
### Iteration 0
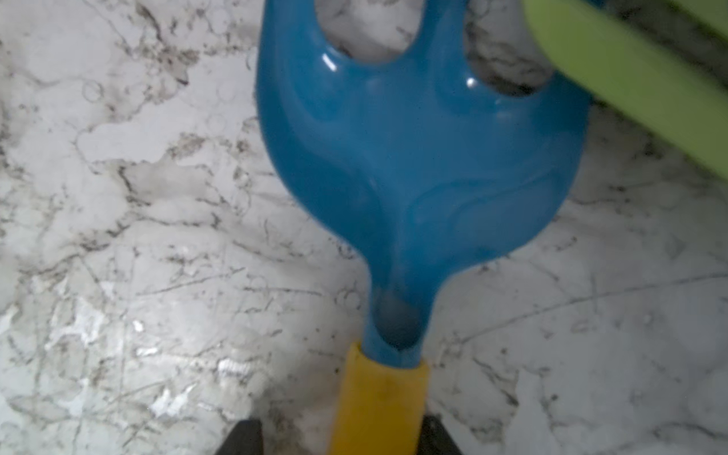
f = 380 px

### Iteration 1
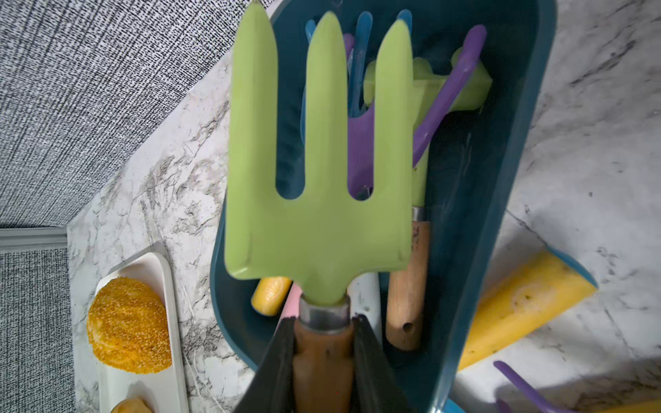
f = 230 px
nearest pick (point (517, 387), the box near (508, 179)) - the box near (508, 179)
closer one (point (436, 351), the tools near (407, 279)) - point (436, 351)
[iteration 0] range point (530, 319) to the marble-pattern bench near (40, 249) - 13 centimetres
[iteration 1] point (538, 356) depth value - 13 centimetres
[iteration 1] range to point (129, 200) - 40 centimetres
